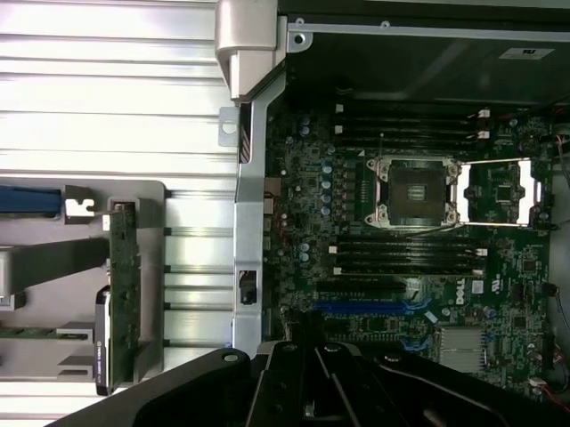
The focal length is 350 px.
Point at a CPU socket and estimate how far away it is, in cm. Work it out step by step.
Pixel: (416, 193)
Edges: (376, 191), (454, 194)
Apparent size = sqrt((454 - 376)^2 + (194 - 191)^2) = 78 px
Actual size ≈ 7.9 cm
Distance from the camera = focal length * actual size / apparent size = 350 * 7.9 / 78 = 35.4 cm
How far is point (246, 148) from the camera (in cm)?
21.7
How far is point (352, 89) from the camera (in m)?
0.329
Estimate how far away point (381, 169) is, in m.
0.351
